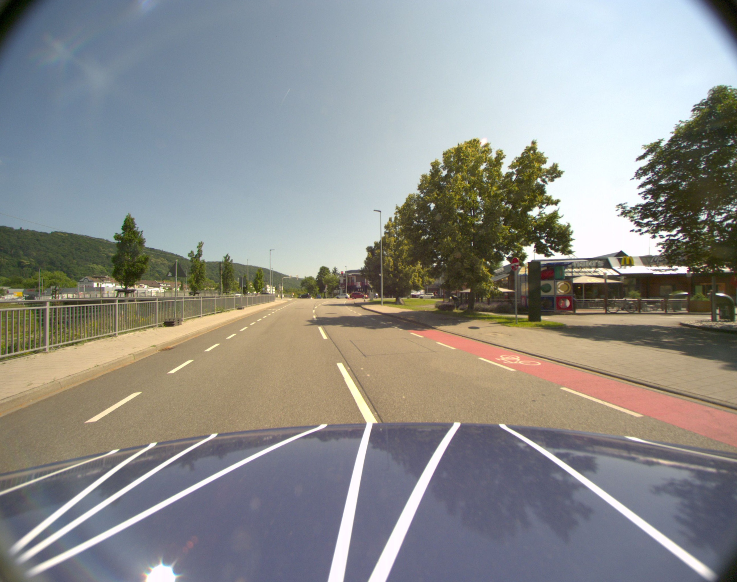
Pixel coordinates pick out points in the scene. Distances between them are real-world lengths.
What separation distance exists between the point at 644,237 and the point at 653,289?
23644mm

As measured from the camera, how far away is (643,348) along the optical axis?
24.4ft

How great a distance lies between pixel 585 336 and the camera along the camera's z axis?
942 cm

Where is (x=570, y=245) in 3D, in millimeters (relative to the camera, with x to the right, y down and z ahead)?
(10224, -2458, 13173)

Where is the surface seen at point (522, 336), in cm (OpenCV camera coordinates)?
(542, 152, 917)

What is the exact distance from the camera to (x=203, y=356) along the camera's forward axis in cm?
707

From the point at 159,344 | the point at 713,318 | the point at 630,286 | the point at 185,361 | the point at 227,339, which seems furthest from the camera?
the point at 630,286

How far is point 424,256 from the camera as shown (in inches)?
611

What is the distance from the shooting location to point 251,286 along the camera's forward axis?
33.2m

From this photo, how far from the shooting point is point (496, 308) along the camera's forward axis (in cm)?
2270

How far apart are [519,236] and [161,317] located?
19.8 metres

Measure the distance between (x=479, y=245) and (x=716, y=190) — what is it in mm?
8055

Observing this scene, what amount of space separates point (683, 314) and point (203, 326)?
30279mm

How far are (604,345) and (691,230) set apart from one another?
9364mm

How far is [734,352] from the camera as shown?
7106 mm

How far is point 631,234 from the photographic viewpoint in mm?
11784

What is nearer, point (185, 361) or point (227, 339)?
point (185, 361)

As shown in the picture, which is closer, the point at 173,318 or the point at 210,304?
the point at 173,318

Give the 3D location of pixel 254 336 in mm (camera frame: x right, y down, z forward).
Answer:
(-4589, 1671, 10298)

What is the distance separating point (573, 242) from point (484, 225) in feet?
14.9

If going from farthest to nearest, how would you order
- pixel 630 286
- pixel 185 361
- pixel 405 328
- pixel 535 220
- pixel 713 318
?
pixel 630 286 > pixel 713 318 > pixel 535 220 > pixel 405 328 > pixel 185 361

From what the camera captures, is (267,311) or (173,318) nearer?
(173,318)

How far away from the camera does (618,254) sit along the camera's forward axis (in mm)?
28180
